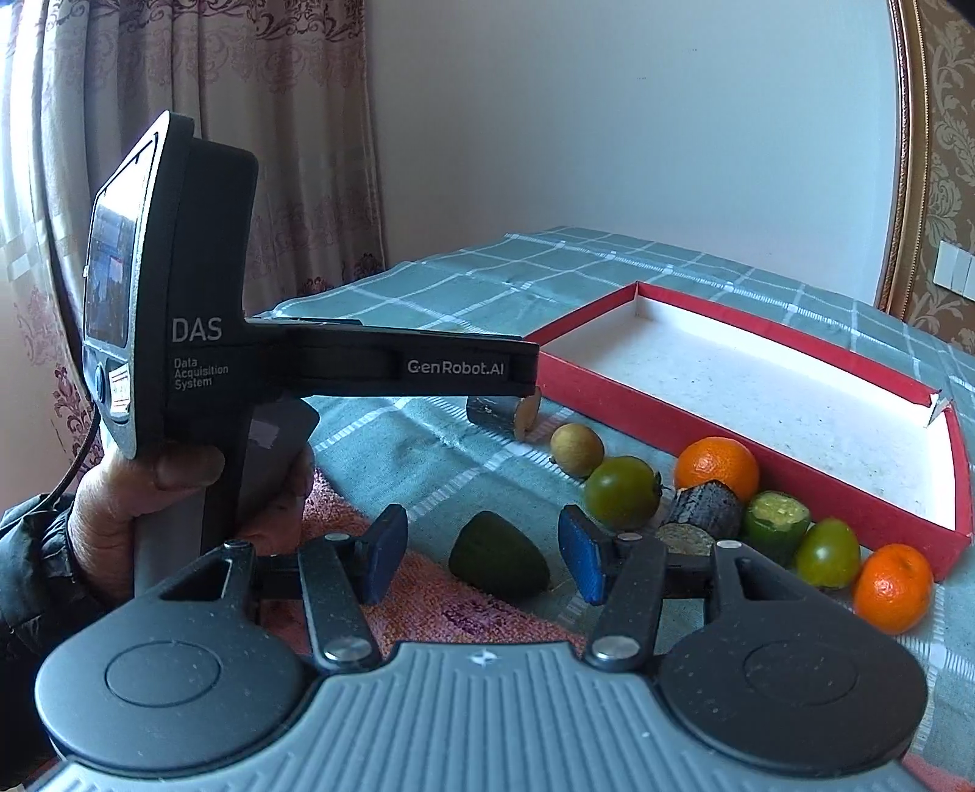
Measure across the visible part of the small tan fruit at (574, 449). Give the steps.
True size ≈ 2.6 cm
Endpoints: (559, 467), (592, 429)
Apparent size = √((592 − 559)² + (467 − 429)²) = 50 px
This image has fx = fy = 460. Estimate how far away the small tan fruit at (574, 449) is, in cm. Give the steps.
Distance from the camera = focal length × true size ÷ apparent size = 460 × 2.6 ÷ 50 = 23.9 cm
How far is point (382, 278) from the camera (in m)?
0.567
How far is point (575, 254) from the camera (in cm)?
63.0
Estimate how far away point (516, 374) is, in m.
0.155
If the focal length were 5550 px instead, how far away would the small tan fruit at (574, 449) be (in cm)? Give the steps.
Distance from the camera = focal length × true size ÷ apparent size = 5550 × 2.6 ÷ 50 = 288.6 cm
